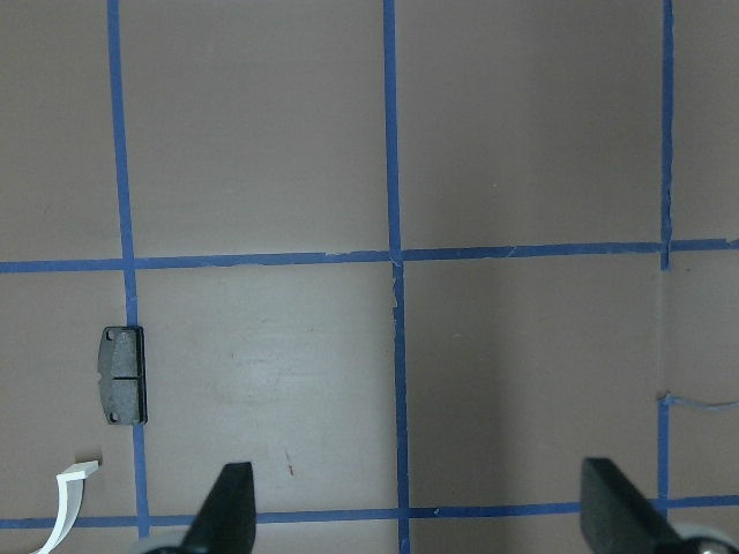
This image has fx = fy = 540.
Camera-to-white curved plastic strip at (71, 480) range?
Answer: 48 cm
